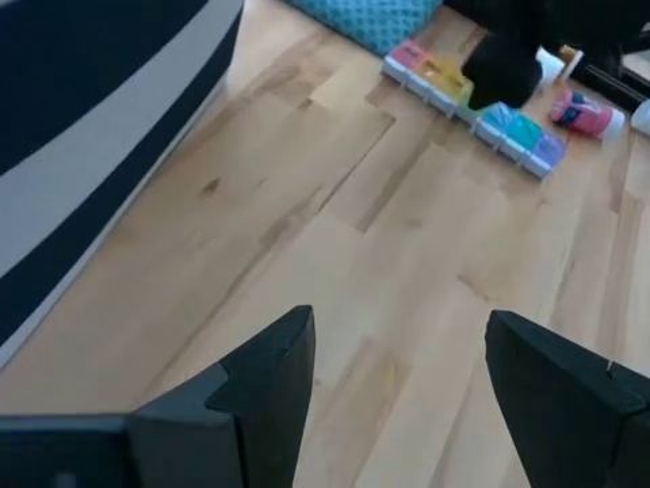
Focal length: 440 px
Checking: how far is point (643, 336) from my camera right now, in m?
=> Somewhere near 0.386 m.
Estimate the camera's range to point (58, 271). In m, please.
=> It's roughly 0.274 m from the lens.
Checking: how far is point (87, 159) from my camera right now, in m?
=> 0.237 m.
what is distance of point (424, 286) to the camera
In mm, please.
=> Maybe 360 mm.
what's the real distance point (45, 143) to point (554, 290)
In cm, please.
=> That's roughly 39.5 cm.
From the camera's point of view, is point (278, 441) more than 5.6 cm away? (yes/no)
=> yes
